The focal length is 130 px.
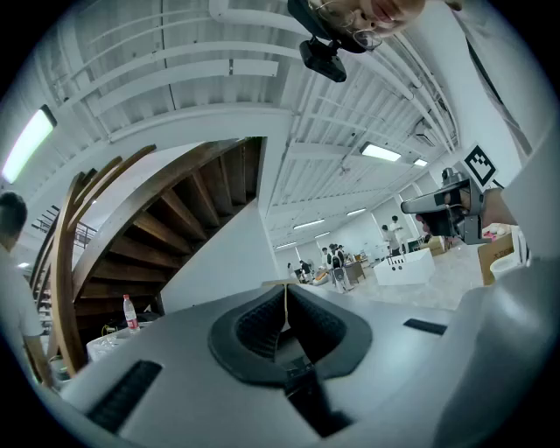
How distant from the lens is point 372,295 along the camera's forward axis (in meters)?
2.76

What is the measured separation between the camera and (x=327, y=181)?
253.5 centimetres

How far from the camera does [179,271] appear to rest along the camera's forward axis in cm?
151.6

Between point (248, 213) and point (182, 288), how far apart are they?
149.0cm

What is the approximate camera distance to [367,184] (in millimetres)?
3063

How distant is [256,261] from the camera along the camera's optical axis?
1914 mm

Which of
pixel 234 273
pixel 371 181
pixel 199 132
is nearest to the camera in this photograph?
pixel 199 132

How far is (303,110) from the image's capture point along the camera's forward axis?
87.5cm

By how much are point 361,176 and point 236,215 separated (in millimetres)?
2777

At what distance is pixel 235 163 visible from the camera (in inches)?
49.37

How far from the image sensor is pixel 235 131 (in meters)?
0.91

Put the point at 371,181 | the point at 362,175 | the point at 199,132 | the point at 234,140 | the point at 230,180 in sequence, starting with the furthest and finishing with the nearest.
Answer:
the point at 371,181 → the point at 362,175 → the point at 230,180 → the point at 234,140 → the point at 199,132

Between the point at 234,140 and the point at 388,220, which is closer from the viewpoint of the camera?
the point at 234,140

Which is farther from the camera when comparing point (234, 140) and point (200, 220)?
point (200, 220)

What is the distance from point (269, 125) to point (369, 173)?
2.73 m

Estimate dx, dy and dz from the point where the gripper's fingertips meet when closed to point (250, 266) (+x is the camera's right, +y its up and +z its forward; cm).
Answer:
(-44.7, -58.4, 174.7)

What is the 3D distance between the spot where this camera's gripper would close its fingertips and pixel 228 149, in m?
1.13

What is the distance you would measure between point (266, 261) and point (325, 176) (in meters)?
1.85

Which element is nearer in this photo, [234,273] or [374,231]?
[234,273]

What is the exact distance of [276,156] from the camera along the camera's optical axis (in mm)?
1329

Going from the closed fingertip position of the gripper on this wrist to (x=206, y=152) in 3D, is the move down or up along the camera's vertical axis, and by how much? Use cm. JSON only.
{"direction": "up", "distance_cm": 58.6}

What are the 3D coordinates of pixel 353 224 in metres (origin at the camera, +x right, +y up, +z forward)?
(3.421, -0.062, 5.781)

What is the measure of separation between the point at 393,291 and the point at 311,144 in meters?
3.64

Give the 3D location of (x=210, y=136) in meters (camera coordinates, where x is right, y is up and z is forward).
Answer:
(-0.553, 0.688, 0.857)

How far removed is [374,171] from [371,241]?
12.475 ft

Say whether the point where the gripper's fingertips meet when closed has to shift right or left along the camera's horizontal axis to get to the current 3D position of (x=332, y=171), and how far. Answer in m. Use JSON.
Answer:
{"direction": "right", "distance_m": 0.966}

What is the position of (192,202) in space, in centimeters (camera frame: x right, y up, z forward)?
(-85.1, 20.0, 113.6)
